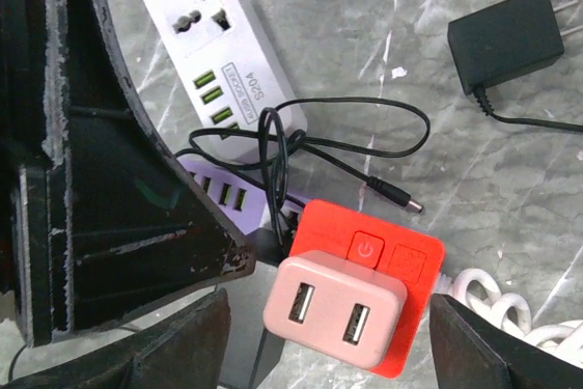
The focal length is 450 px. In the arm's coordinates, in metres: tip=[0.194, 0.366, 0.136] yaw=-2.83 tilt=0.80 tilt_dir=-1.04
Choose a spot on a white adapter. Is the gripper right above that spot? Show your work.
White adapter: at (212, 33)
Where the gripper would land: (330, 303)
Error right in the picture ≈ -0.088 m
Error up in the picture ≈ 0.124 m
Picture right, in the arm's axes = (cos(yaw), sin(yaw)) = (cos(-2.83), sin(-2.83)) = (-0.952, -0.307)
Picture up, in the arm's axes = (-sin(yaw), cos(yaw)) = (0.307, -0.952)
Move = error right × picture right + error up × picture up = -0.088 × (-0.952, -0.307) + 0.124 × (0.307, -0.952) = (0.122, -0.091) m
Goal = tip + move = (0.194, 0.366) + (0.122, -0.091) = (0.316, 0.275) m
Length of the move = √(0.122² + (-0.091)²) = 0.152 m
Lined up (within 0.02 m)? 0.152 ≥ 0.02, so no
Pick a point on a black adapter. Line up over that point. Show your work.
Black adapter: at (505, 38)
Where the gripper would land: (330, 303)
Error right in the picture ≈ 0.064 m
Error up in the picture ≈ 0.113 m
Picture right, in the arm's axes = (cos(yaw), sin(yaw)) = (cos(-2.83), sin(-2.83)) = (-0.952, -0.307)
Picture up, in the arm's axes = (-sin(yaw), cos(yaw)) = (0.307, -0.952)
Move = error right × picture right + error up × picture up = 0.064 × (-0.952, -0.307) + 0.113 × (0.307, -0.952) = (-0.026, -0.127) m
Goal = tip + move = (0.194, 0.366) + (-0.026, -0.127) = (0.168, 0.239) m
Length of the move = √((-0.026)² + (-0.127)²) = 0.130 m
Lined up already (within 0.02 m)? 0.130 ≥ 0.02, so no
